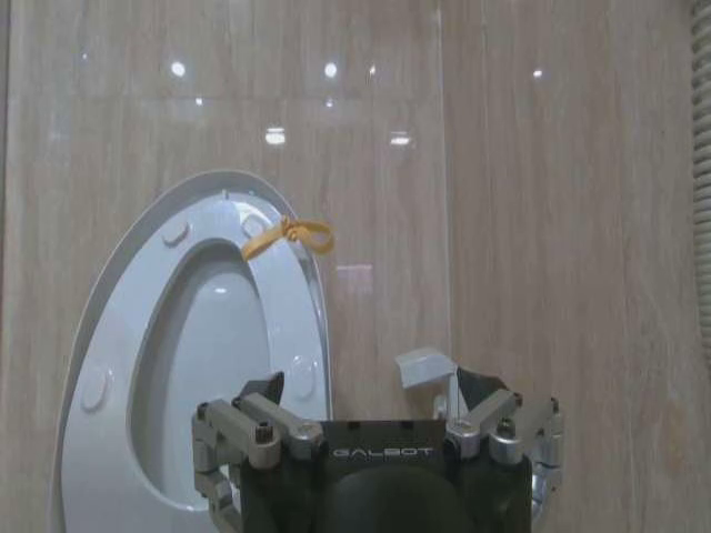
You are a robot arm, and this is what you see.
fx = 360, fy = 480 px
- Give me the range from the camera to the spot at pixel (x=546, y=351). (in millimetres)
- 503 millimetres
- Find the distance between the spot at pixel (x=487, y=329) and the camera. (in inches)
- 27.5 inches
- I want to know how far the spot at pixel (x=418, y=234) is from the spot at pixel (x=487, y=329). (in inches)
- 12.0 inches
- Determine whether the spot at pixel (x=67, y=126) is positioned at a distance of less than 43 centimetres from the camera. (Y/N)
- N
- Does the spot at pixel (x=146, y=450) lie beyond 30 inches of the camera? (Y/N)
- N
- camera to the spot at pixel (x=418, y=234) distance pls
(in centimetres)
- 94.3 centimetres
